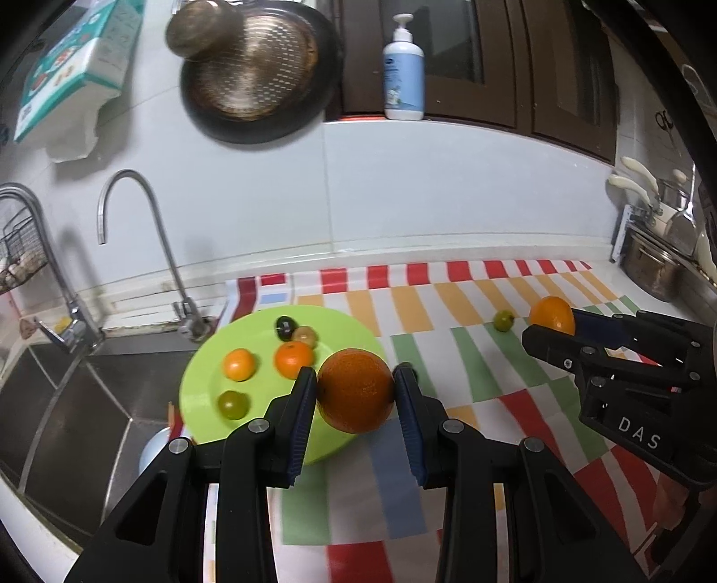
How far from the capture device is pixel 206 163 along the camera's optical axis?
0.322 meters

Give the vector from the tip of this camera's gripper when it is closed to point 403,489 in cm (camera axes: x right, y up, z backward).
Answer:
(3.7, -10.9, -4.8)

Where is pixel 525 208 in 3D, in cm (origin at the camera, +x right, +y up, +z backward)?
(31.7, 17.9, -42.1)

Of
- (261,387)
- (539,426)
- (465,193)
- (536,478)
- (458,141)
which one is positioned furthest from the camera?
(465,193)

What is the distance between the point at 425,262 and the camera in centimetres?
44.3

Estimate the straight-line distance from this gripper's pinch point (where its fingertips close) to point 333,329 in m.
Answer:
0.196

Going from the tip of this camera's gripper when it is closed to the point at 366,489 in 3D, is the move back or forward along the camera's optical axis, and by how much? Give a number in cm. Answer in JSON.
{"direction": "forward", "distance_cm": 5.0}

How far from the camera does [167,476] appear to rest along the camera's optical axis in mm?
49

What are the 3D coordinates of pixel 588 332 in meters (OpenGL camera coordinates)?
(0.148, -0.018, -0.128)

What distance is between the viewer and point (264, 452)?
0.222ft

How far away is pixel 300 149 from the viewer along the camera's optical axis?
336 mm

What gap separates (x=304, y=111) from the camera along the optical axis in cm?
28.6

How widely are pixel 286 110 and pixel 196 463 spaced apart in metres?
0.359

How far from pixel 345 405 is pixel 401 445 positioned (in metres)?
0.137

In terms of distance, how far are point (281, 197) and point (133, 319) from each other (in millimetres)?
360

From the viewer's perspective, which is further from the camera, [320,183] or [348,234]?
[348,234]

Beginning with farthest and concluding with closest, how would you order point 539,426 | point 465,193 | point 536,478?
point 465,193
point 539,426
point 536,478

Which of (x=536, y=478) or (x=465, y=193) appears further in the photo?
(x=465, y=193)

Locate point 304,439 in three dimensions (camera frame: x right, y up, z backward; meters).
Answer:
(-0.017, -0.045, -0.082)

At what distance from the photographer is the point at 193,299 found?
422mm

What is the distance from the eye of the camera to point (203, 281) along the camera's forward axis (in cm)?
41.3

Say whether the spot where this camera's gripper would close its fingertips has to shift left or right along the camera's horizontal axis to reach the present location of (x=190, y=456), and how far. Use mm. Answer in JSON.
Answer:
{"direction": "left", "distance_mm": 46}

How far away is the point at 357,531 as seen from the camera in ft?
0.494

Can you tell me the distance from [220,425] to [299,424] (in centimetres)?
18.8

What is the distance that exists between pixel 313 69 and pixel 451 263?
366mm

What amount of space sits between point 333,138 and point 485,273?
33.1 cm

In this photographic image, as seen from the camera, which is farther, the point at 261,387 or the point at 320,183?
the point at 320,183
